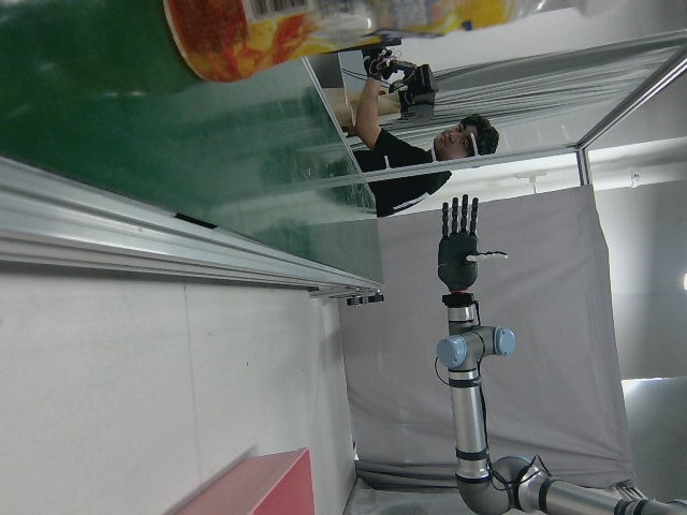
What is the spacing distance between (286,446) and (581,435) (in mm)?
1142

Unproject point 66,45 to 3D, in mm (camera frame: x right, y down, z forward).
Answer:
(-94, -72, 167)

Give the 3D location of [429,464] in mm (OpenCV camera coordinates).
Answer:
(304, 741, 1774)

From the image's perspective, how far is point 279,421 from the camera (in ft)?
3.285

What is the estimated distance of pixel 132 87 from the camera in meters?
0.205

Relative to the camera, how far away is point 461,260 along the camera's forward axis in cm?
138.6

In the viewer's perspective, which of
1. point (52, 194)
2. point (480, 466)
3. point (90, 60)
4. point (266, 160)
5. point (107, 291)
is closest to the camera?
point (52, 194)

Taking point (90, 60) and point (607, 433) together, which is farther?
point (607, 433)

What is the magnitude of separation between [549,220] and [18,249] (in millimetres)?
1779

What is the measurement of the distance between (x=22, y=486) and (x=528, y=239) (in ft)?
5.414

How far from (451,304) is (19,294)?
115.0cm

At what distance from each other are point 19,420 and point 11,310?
0.084 m

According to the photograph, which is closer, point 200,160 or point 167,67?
point 167,67

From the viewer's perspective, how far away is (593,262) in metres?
1.700

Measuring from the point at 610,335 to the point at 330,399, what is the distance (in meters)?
0.974

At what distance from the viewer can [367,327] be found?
183.3cm

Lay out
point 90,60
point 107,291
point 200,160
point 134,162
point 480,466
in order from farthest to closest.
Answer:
point 480,466 > point 107,291 > point 200,160 > point 134,162 > point 90,60

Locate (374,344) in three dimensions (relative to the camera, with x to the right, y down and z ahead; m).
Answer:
(0.106, 0.323, 1.826)

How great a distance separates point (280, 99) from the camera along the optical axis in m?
0.456

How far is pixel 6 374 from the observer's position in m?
0.371

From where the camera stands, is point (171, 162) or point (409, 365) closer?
point (171, 162)

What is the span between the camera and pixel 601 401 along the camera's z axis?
1667mm

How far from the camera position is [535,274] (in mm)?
1731
